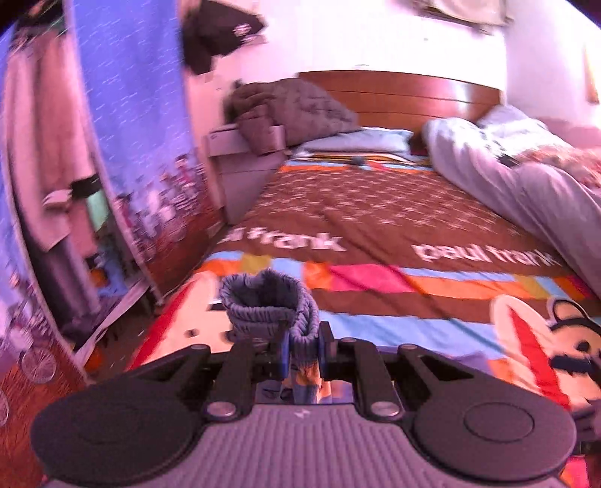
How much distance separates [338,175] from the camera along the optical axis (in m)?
1.10

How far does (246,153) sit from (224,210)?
395 mm

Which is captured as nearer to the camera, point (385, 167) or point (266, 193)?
point (266, 193)

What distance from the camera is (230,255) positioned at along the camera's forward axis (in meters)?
0.54

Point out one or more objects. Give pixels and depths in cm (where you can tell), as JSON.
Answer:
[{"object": "nightstand", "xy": [244, 169], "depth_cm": 141.4}, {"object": "blue curtain", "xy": [143, 149], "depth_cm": 77.8}, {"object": "grey duvet", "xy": [525, 179], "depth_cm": 60.3}, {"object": "wooden headboard", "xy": [406, 94], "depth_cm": 144.3}, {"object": "pants", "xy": [258, 304]}]

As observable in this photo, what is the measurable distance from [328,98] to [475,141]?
2.910ft

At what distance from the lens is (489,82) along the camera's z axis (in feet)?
4.33

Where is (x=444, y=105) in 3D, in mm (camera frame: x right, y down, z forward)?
(908, -999, 1425)

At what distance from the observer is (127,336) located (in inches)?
34.52

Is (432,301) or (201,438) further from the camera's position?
(432,301)

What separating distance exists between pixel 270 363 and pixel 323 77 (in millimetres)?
1832

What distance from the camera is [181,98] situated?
0.91 m

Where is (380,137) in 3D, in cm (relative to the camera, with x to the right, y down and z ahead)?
(41.9, -67.5, 138.2)

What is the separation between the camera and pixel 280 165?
135.4cm

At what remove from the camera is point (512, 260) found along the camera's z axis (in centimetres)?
50.6

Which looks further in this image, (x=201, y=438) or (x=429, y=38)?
(x=429, y=38)

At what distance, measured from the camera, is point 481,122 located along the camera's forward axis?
125.0 centimetres

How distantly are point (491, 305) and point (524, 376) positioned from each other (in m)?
0.16
